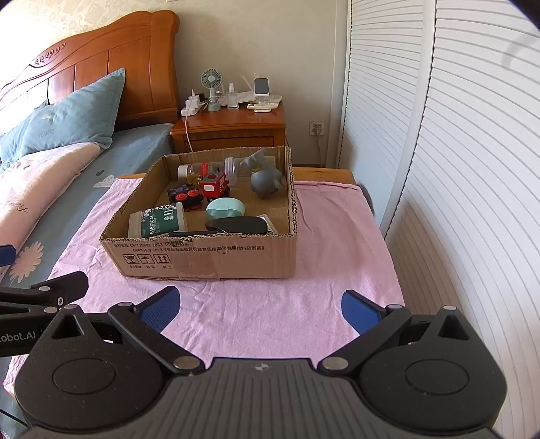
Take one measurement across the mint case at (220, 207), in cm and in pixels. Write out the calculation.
Real size ≈ 5.8 cm
Opposite edges: (205, 210), (244, 205)
Apparent size = √((244 − 205)² + (210 − 205)²) = 39 px
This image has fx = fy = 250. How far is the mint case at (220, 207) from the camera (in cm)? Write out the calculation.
Depth = focal length × real size / apparent size = 250 × 5.8 / 39 = 37.2 cm
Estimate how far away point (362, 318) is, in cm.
10.4
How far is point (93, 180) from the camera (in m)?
0.709
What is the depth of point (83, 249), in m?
0.368
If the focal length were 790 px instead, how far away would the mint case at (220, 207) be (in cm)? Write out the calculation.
Depth = focal length × real size / apparent size = 790 × 5.8 / 39 = 117.5 cm
